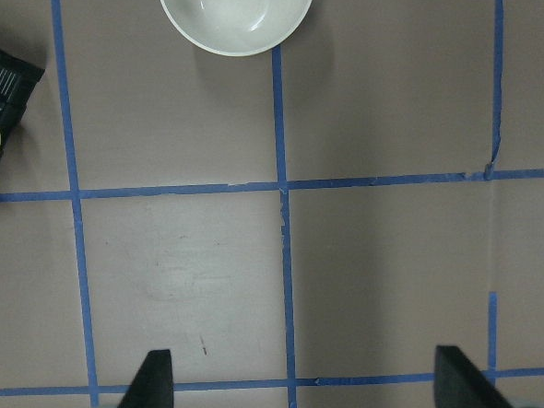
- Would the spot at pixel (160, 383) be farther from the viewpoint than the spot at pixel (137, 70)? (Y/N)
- N
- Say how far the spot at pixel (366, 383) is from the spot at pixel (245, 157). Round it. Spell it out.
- Thirty-one centimetres
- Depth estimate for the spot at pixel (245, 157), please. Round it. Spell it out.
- Forty-nine centimetres
